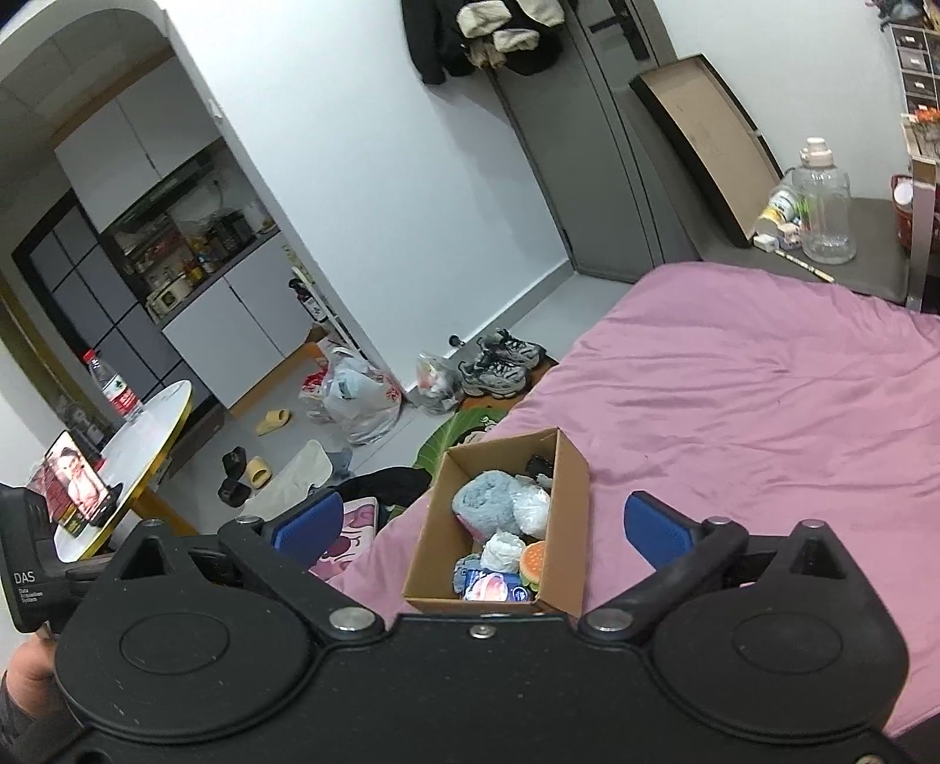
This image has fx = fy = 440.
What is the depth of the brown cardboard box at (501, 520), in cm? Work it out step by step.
Actual size: about 18.0 cm
Endpoints: (425, 518), (588, 523)
Size in pixels = sqrt((588 - 425)^2 + (523 - 518)^2) = 163 px
Distance from the camera = focal length * actual size / size in pixels = 440 * 18.0 / 163 = 48.6 cm
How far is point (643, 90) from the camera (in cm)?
66.4
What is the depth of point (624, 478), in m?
0.490
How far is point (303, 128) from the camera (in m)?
1.110
